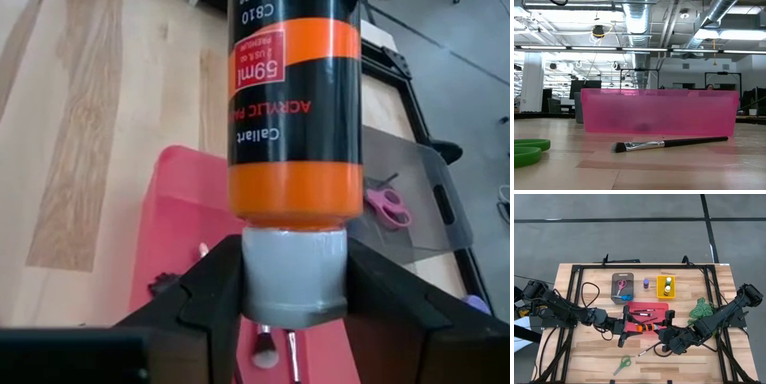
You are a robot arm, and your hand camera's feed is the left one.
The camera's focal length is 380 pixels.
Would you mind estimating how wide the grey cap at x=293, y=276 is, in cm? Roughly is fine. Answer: Approximately 2 cm
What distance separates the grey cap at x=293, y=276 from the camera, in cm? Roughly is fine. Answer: Approximately 8 cm
